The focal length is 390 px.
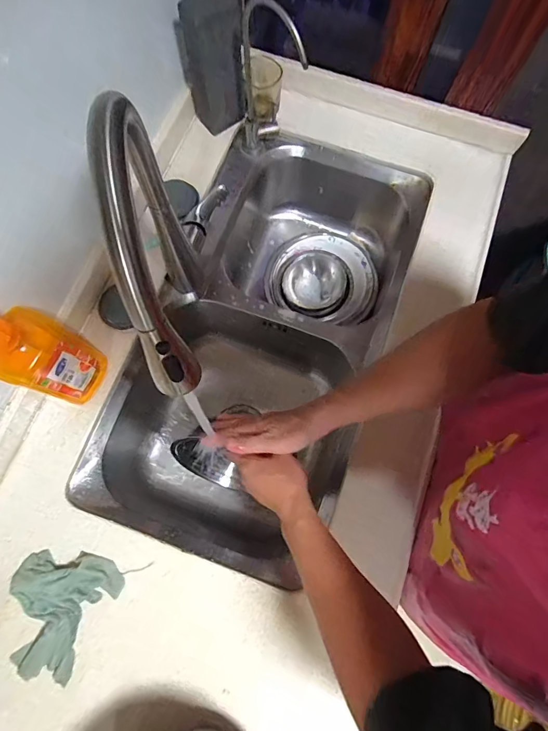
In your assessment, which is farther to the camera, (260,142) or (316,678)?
(260,142)

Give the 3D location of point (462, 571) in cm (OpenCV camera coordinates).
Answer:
(17.2, 18.7, 35.7)

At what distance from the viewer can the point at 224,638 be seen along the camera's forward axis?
21.24 inches

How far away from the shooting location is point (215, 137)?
29.37 inches

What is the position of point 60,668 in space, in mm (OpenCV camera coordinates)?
(-282, 400, 517)

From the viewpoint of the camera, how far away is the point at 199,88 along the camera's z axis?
67.7 cm

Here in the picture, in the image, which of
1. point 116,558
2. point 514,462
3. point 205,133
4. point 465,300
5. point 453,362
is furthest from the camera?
point 205,133

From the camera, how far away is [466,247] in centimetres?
69.7

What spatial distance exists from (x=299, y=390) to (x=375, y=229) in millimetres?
417

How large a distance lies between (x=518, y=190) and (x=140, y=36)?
0.877m

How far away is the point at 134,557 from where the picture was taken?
0.568 meters

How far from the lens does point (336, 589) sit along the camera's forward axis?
40.3 centimetres

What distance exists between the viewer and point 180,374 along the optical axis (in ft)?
1.232

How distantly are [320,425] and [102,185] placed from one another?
0.342 meters

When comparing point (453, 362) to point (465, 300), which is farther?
point (465, 300)

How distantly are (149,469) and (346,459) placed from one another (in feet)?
1.307

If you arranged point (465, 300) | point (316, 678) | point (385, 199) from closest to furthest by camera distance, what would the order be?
point (316, 678) < point (465, 300) < point (385, 199)

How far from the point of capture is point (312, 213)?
0.914m

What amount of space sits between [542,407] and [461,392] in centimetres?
12.5

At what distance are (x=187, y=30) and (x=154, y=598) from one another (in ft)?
2.753

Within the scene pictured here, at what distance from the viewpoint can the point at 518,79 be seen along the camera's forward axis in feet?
2.189

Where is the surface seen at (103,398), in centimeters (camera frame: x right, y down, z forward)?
(-27.5, 5.3, 63.2)
